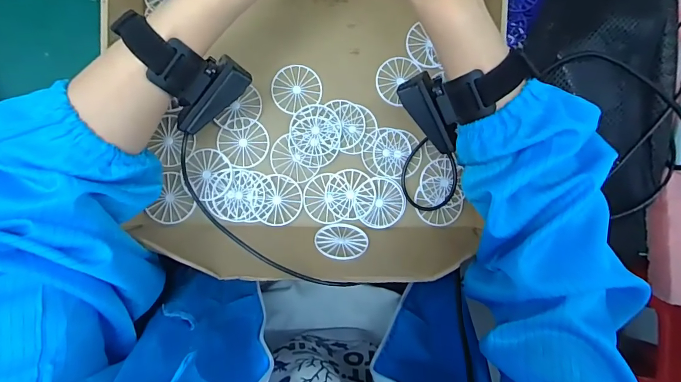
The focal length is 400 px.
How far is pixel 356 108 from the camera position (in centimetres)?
40.4

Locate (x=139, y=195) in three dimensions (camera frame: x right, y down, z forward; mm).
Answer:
(-153, 3, 300)

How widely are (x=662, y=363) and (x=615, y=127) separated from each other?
0.721 metres

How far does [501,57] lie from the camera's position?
28.9 centimetres

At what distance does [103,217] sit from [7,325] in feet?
0.264

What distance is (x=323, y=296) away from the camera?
48.6cm

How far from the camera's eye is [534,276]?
26.7cm

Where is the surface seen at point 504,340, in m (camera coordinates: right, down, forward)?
(0.119, 0.108, 0.286)

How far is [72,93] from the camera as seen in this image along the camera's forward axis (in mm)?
264

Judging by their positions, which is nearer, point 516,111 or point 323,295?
point 516,111

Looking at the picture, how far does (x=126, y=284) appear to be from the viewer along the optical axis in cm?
28.9

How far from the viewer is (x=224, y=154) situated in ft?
1.278

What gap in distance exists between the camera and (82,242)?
9.99 inches

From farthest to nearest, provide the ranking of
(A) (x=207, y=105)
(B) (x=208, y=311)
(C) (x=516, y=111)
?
(B) (x=208, y=311) > (A) (x=207, y=105) > (C) (x=516, y=111)

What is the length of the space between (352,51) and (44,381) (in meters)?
0.361

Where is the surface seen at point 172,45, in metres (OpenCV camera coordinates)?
(-0.114, -0.099, 0.268)

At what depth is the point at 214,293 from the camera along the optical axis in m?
0.414

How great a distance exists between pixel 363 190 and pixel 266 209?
0.323ft

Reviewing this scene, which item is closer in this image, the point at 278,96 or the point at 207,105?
the point at 207,105

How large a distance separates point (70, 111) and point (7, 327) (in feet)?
0.444

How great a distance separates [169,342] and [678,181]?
0.510 meters

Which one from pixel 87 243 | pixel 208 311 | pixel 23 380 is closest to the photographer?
pixel 23 380

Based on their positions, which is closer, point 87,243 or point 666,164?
point 87,243
